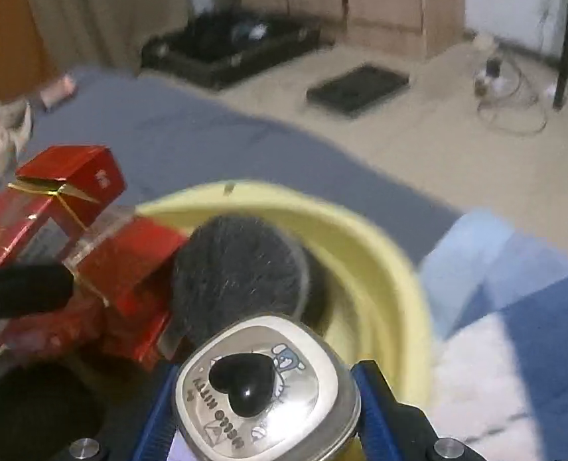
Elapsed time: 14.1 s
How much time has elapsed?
14.1 s

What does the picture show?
A gripper holds a small silver tin with a black heart on it above a yellow container holding red boxes and a dark round object.

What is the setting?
Indoors, on a bed-like fabric surface

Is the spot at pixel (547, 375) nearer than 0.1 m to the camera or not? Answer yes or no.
no

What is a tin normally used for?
It is used to store small items such as sweets or mints.

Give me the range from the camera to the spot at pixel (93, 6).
about 1.56 m

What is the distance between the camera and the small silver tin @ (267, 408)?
about 0.10 m

